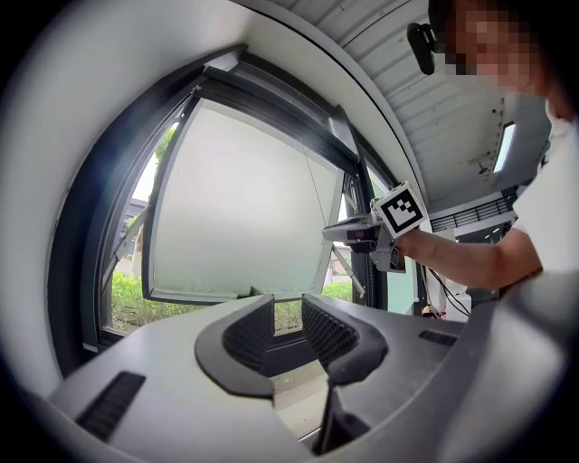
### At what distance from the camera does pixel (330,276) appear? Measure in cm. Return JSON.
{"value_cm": 72.8}

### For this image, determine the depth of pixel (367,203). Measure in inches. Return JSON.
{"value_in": 24.6}

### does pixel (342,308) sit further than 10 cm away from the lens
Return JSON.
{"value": false}

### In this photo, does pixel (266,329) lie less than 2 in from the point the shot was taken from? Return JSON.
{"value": false}

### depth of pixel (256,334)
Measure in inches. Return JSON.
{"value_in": 3.2}

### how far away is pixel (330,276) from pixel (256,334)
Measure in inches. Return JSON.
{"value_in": 28.5}

